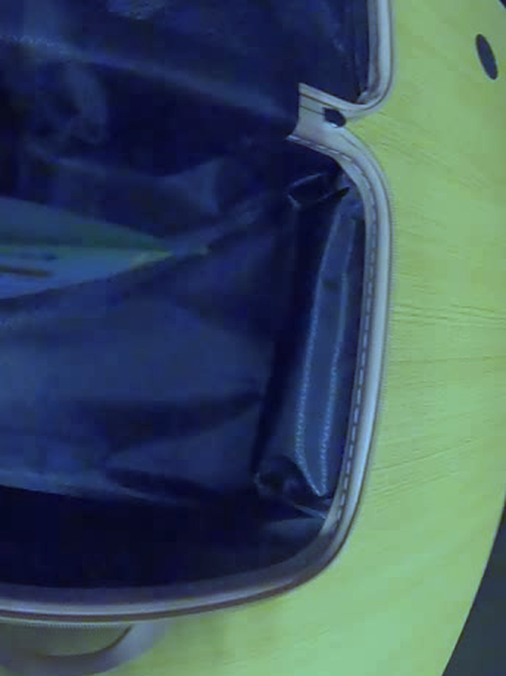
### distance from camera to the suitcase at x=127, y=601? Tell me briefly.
Roughly 17.5 centimetres from the viewpoint.

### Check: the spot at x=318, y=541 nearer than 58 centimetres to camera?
yes

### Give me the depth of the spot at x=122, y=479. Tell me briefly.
Depth: 24.4 centimetres.

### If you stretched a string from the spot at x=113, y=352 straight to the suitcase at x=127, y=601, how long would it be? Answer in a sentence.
They're about 12.6 centimetres apart.

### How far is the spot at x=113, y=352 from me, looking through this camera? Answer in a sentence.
The depth is 23.4 centimetres.

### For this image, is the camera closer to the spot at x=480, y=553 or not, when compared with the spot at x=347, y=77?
no

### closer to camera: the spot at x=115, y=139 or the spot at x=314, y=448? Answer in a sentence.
The spot at x=115, y=139 sits closer.

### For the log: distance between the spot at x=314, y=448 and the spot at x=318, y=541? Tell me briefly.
Estimated: 5.1 centimetres.

